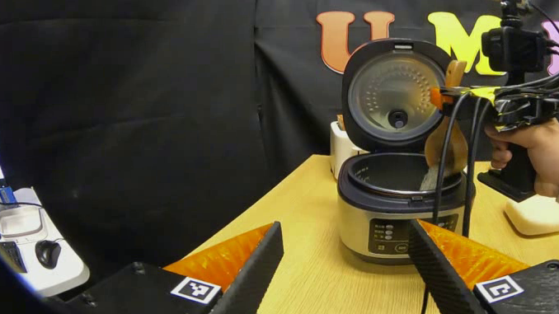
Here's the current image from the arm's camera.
**From this vantage point, how far off is the light wood-grain table at (331,292) (cm)? Just the number.**
34.4

**Now determine: pixel (295,41) or pixel (443,190), which is farther from the camera?**
pixel (295,41)

**Straight-line distance, pixel (411,69) to the light wood-grain table at (331,292) (cm)? Just the number.**
44.6

**the depth at pixel (204,274) (cm)? Just the number.**
10.4

